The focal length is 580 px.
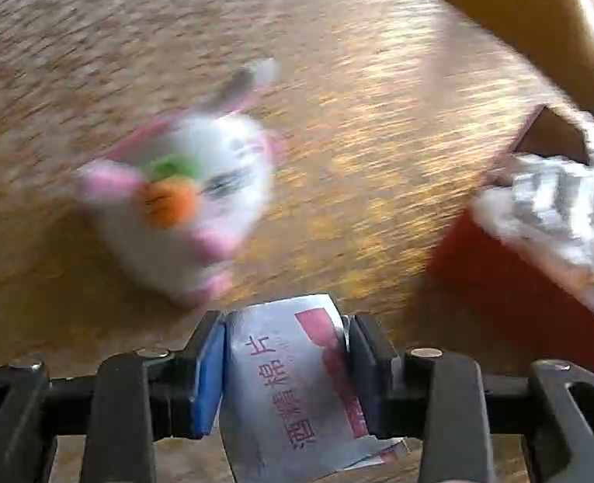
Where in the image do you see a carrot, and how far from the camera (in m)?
[185, 203], 0.277 m

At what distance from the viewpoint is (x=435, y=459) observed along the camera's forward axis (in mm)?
70

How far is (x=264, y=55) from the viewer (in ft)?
1.62

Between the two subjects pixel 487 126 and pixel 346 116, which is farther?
pixel 487 126

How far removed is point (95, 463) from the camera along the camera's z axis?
7.2cm

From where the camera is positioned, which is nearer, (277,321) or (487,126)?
(277,321)

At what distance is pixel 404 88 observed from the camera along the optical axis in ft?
1.70

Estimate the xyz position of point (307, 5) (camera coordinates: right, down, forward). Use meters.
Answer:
(0.011, -0.242, 0.565)

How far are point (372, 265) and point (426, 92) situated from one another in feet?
0.71

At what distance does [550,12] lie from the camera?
778 millimetres

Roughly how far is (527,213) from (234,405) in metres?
0.28

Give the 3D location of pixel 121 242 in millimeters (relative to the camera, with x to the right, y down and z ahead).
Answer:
(-93, 2, 299)

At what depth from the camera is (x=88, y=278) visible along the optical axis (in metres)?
0.33

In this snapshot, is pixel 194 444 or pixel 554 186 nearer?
pixel 194 444

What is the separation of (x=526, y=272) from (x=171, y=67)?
317mm

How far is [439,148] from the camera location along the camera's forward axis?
1.570ft

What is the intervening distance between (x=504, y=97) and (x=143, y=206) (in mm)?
425

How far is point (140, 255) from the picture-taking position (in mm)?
297
